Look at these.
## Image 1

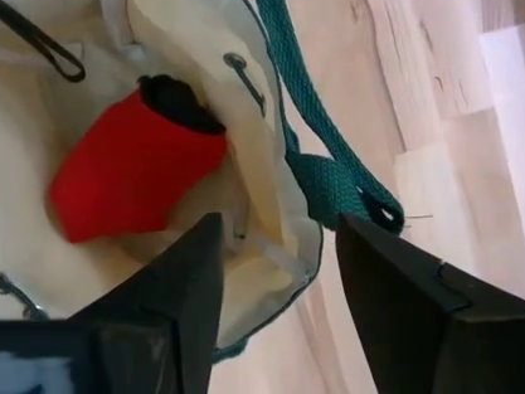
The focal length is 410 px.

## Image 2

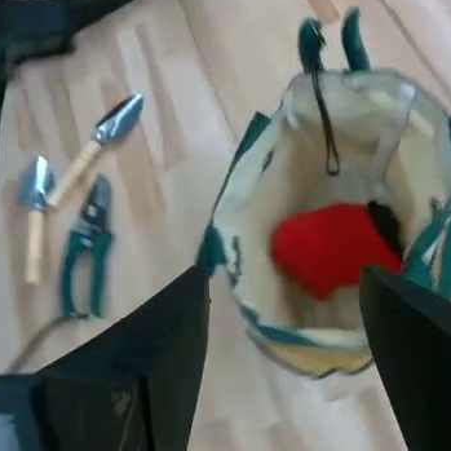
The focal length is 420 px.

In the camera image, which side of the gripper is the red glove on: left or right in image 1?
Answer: Left
